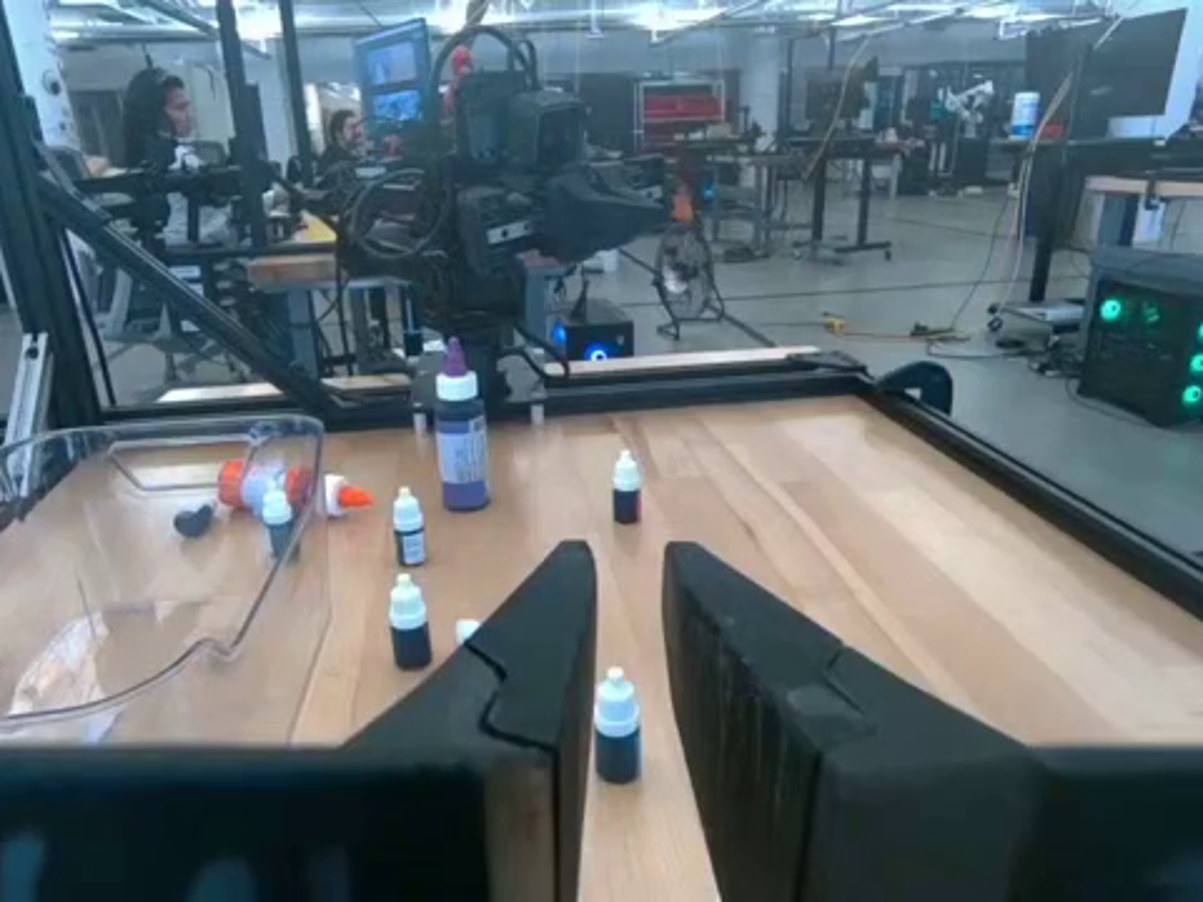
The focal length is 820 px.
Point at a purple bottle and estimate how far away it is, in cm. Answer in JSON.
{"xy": [459, 412], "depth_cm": 56.1}
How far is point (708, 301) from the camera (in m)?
3.954
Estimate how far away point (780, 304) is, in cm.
414.1
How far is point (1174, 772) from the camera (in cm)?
3.5
